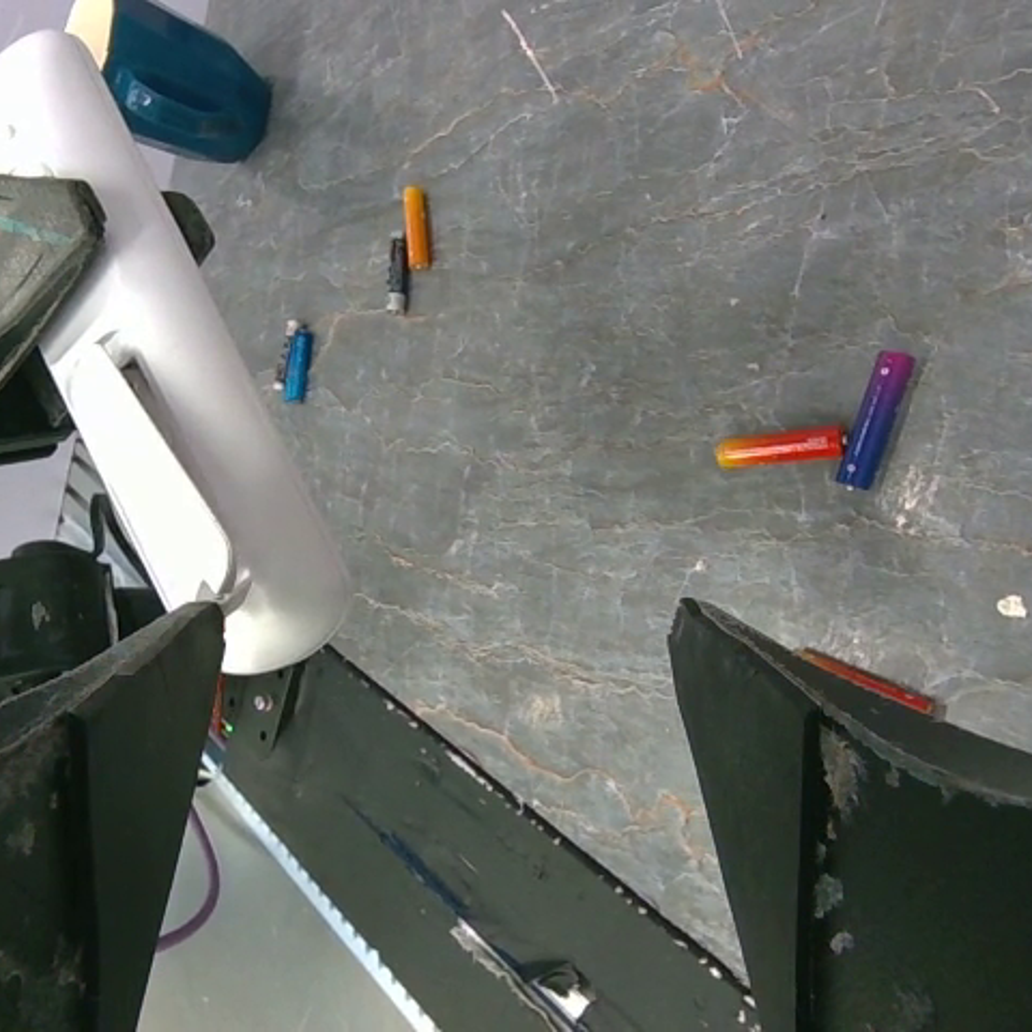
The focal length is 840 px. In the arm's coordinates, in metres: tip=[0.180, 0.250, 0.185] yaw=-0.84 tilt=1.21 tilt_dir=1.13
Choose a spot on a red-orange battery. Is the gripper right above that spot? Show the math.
Red-orange battery: pixel (824, 441)
Going straight down, the gripper lands at: (836, 627)
Offset right in the image ≈ 0.005 m
Offset up in the image ≈ 0.058 m
Image right, in the arm's axes = (cos(yaw), sin(yaw)) = (cos(-0.84), sin(-0.84)) = (0.667, -0.745)
Image up, in the arm's axes = (-sin(yaw), cos(yaw)) = (0.745, 0.667)
Move = offset right × image right + offset up × image up = 0.005 × (0.667, -0.745) + 0.058 × (0.745, 0.667) = (0.047, 0.035) m
Target = tip + move = (0.180, 0.250) + (0.047, 0.035) = (0.227, 0.285) m
Length of the move = √(0.047² + 0.035²) = 0.059 m
Lined up (within 0.02 m)? 0.059 ≥ 0.02, so no
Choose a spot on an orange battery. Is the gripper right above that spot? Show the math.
Orange battery: pixel (418, 220)
Going straight down, the gripper lands at: (836, 627)
Offset right in the image ≈ -0.186 m
Offset up in the image ≈ 0.209 m
Image right, in the arm's axes = (cos(yaw), sin(yaw)) = (cos(-0.84), sin(-0.84)) = (0.667, -0.745)
Image up, in the arm's axes = (-sin(yaw), cos(yaw)) = (0.745, 0.667)
Move = offset right × image right + offset up × image up = -0.186 × (0.667, -0.745) + 0.209 × (0.745, 0.667) = (0.032, 0.278) m
Target = tip + move = (0.180, 0.250) + (0.032, 0.278) = (0.212, 0.528) m
Length of the move = √(0.032² + 0.278²) = 0.280 m
Lined up (within 0.02 m)? 0.280 ≥ 0.02, so no
